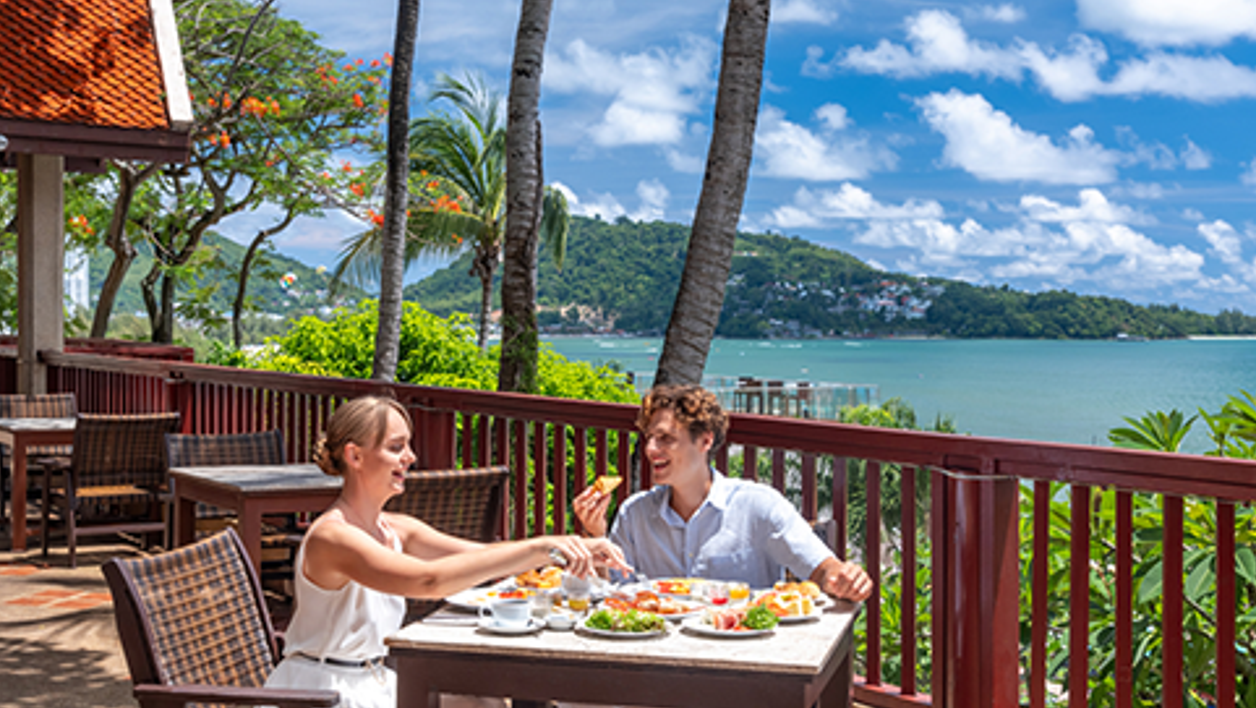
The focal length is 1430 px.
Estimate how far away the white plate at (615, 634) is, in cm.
308.6
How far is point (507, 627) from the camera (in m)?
3.133
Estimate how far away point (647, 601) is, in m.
3.311
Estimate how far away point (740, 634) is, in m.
3.104
